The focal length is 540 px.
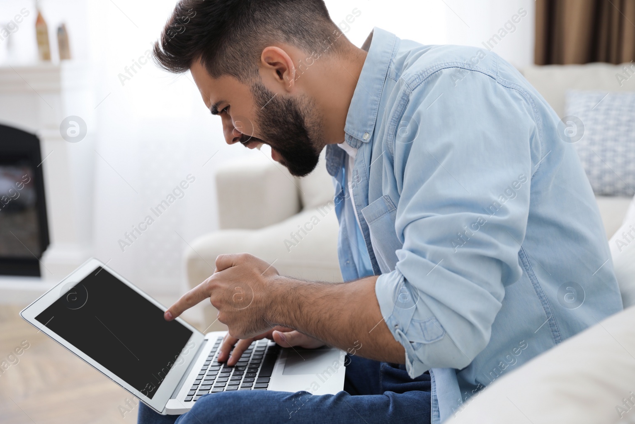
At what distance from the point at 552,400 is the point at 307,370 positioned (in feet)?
1.78

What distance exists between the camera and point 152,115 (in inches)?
90.6

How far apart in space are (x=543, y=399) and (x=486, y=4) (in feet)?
6.74

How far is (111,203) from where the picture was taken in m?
2.30

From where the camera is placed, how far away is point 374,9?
2056mm

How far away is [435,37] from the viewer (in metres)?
2.09

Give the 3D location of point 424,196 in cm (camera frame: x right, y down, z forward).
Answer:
(12, -2, 59)

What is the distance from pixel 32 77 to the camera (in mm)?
2272

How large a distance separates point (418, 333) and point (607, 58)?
2013 mm

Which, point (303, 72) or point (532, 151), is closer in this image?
point (532, 151)

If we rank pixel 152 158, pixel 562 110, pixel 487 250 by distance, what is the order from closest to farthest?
pixel 487 250, pixel 562 110, pixel 152 158

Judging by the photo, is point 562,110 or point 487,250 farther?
point 562,110

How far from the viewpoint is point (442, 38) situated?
2.10 m

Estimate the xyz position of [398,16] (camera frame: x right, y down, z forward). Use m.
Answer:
(0.31, -0.75, 2.06)

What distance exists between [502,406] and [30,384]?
1.81 metres

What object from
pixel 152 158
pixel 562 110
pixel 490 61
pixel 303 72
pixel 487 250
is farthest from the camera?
pixel 152 158

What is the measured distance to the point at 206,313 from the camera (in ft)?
5.18

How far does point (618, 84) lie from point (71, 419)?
2.04 metres

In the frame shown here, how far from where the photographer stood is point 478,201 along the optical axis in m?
0.56

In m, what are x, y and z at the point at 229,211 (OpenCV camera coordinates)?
(-0.29, 0.00, 1.74)

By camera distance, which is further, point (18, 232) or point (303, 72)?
point (18, 232)

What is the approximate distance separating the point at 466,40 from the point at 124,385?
1860 millimetres

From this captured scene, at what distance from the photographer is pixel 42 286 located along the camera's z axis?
97.0 inches
